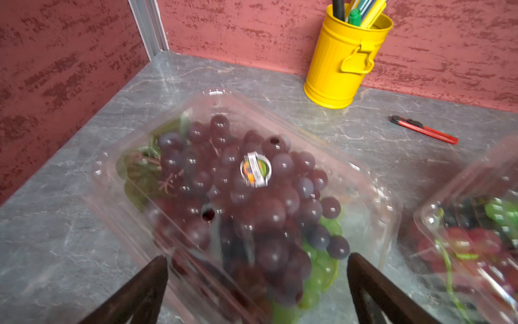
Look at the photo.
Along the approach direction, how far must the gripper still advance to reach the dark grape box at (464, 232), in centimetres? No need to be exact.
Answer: around 4 cm
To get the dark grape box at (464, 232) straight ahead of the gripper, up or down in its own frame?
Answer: down
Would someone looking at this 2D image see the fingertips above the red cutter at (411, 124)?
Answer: no
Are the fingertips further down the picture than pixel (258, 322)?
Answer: no
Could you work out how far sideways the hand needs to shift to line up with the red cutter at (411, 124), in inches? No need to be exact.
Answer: right 10 in
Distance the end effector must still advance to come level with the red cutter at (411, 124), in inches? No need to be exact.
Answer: around 9 in
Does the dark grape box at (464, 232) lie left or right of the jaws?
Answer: right
